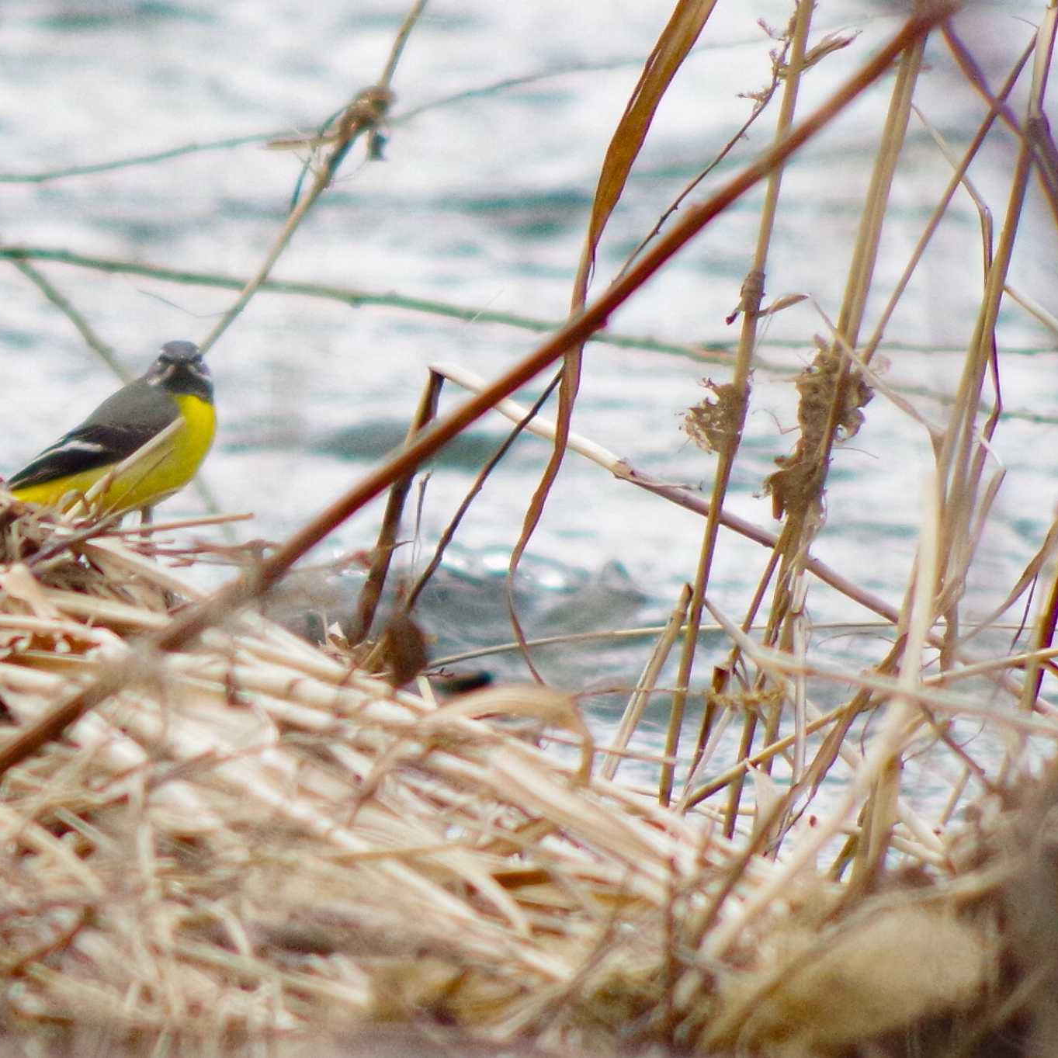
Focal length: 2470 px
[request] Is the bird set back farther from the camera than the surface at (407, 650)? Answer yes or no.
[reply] yes
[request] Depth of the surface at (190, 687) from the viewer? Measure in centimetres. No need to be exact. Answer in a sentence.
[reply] From the lens, the surface at (190, 687) is about 51 centimetres away.
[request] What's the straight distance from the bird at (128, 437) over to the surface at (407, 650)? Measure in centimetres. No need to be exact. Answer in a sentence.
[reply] The bird at (128, 437) and the surface at (407, 650) sit about 49 centimetres from each other.
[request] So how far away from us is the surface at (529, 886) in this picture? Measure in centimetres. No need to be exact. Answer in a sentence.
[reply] Along the camera's viewing axis, the surface at (529, 886) is 50 centimetres out.
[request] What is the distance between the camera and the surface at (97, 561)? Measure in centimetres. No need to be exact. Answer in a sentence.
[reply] Relative to the camera, the surface at (97, 561) sits at a depth of 55 centimetres.
